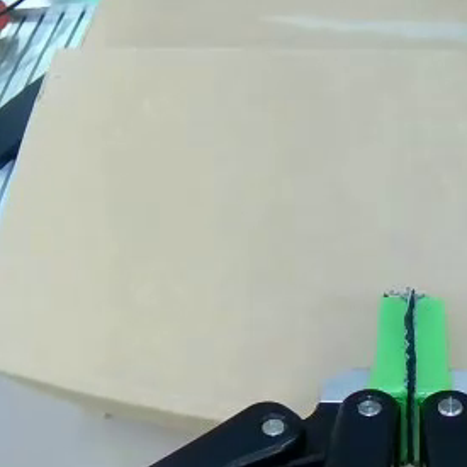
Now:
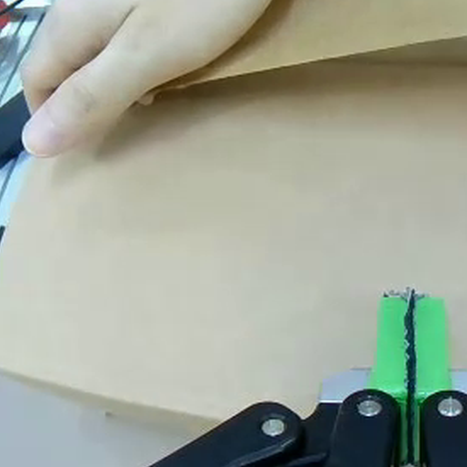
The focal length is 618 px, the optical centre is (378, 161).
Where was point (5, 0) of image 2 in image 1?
[5, 1]
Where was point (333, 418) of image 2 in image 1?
on the gripper
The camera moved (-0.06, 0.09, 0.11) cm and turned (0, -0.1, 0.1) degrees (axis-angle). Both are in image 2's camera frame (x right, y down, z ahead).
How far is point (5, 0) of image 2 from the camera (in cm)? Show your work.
Same point in image 1: (5, 1)
Lens distortion: too large to triangulate
Depth by eye ~ 59.8 cm
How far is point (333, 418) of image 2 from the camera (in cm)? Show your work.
Same point in image 1: it moves with the camera, so can't triangulate
Depth by eye ~ 9.9 cm
